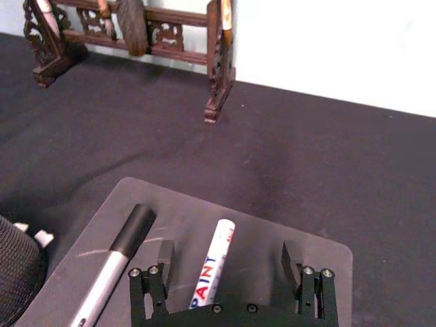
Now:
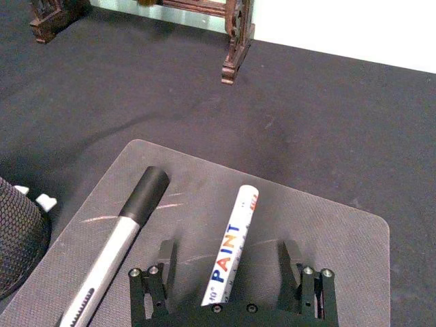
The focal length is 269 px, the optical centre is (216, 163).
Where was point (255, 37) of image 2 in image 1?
[236, 78]
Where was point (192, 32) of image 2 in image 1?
[179, 75]
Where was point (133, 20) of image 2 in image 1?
[125, 64]
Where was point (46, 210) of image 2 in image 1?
[44, 245]
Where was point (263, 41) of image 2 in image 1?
[243, 82]
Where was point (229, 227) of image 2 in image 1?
[207, 258]
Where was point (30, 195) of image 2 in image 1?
[29, 231]
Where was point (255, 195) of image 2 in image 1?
[232, 229]
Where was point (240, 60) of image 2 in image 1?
[222, 101]
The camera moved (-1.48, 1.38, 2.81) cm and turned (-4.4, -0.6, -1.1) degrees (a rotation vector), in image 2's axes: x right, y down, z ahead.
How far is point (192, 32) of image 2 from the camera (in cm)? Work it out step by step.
Match in image 1: (179, 75)
Lens distortion: small
With the camera's turn undone = (179, 75) rotated by (4.4, 0.6, 1.1) degrees = (183, 51)
Parallax in y = 51 - 32 = 19 px
Pixels from centre = 51 - 163 = -112 px
Depth = (focal length · move down - pixels from centre · move ahead) / parallax = (269 · 1.38 - (-112) · 2.81) / 19 = (371.22 - (-314.72)) / 19 = 685.94 / 19 = 36.1 cm
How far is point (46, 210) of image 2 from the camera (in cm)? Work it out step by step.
Match in image 1: (44, 245)
Lens distortion: small
With the camera's turn undone = (44, 245) rotated by (4.4, 0.6, 1.1) degrees = (50, 219)
Parallax in y = 219 - 210 = 9 px, too small to triangulate
Depth by eye ≈ 21.0 cm
